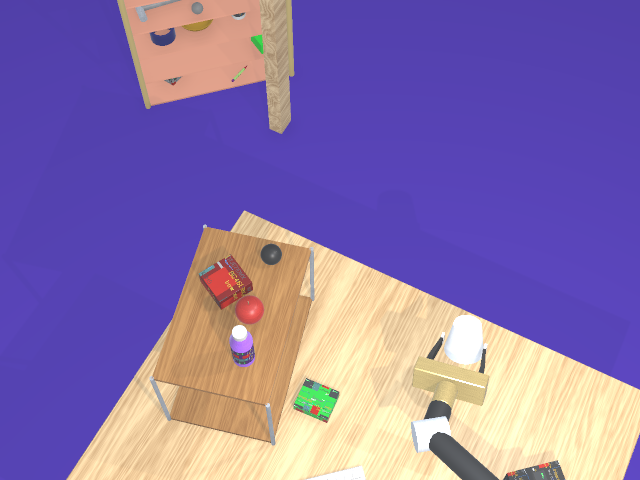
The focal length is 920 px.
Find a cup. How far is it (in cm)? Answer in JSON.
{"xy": [465, 340], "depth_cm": 195.6}
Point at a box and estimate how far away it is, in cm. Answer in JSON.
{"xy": [316, 400], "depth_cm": 211.7}
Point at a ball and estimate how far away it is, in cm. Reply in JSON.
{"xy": [271, 254], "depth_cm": 199.3}
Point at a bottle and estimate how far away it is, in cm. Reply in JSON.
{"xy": [242, 346], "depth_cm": 182.7}
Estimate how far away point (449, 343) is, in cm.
199.1
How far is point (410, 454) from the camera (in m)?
2.08
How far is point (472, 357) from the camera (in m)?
1.98
